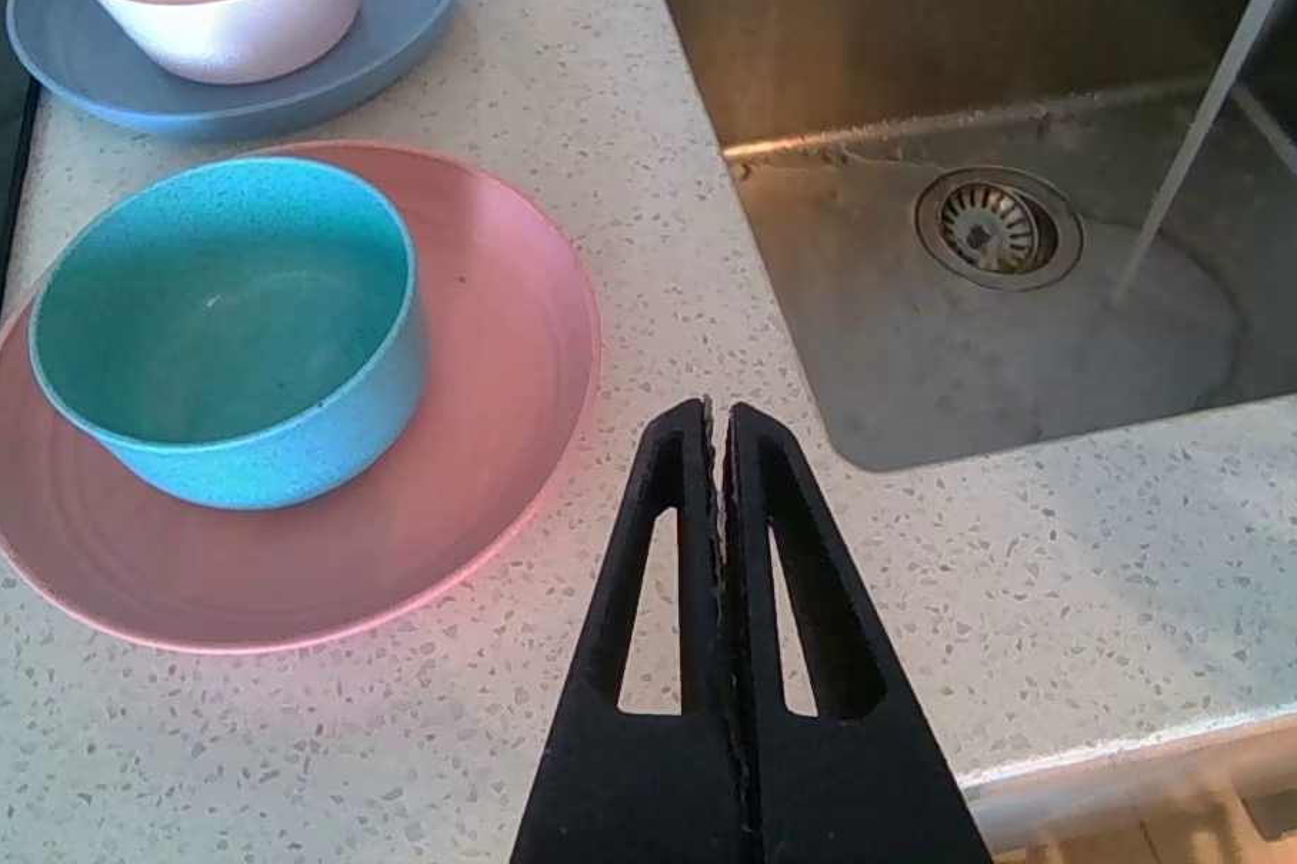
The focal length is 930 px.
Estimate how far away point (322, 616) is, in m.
0.28
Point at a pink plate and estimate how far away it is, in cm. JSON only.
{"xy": [197, 580], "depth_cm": 29.2}
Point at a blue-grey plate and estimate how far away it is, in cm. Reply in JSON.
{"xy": [72, 44], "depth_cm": 39.6}
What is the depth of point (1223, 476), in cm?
31.0
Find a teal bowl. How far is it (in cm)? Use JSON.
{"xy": [230, 344], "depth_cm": 32.7}
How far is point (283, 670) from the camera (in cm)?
28.0
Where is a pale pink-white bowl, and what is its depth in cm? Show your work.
Location: (236, 16)
Edge pixels: (112, 17), (354, 17)
Size in the image = 354 − 112 = 242 px
Actual size ≈ 9.6 cm
Distance from the camera = focal length × actual size ÷ size in the image = 930 × 9.6 ÷ 242 = 36.9 cm
